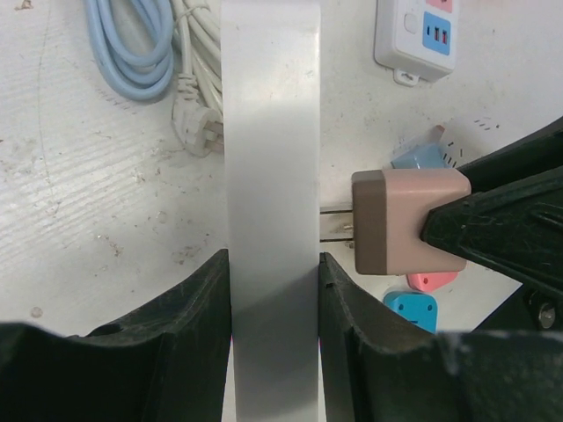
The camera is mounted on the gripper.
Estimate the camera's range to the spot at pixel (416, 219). That's 5.7 in.
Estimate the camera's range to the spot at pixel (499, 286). That's 16.6 in.
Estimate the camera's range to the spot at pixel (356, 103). That's 13.8 in.
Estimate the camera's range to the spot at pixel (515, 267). That's 5.3 in.
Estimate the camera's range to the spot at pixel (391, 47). That's 13.1 in.
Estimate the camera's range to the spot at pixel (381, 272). That's 6.0 in.
